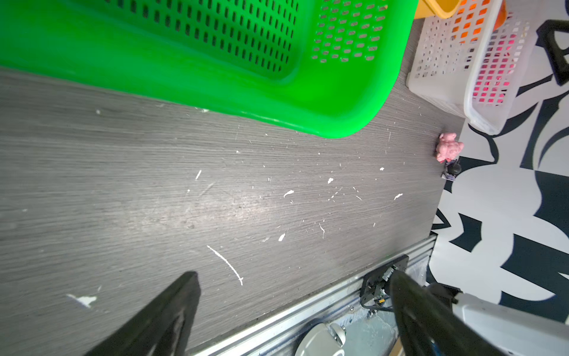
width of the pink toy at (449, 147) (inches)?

2.4 in

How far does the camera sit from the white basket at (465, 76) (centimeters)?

25.6 cm

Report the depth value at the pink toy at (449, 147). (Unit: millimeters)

469 mm

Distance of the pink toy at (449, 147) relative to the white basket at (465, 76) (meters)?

0.268 m

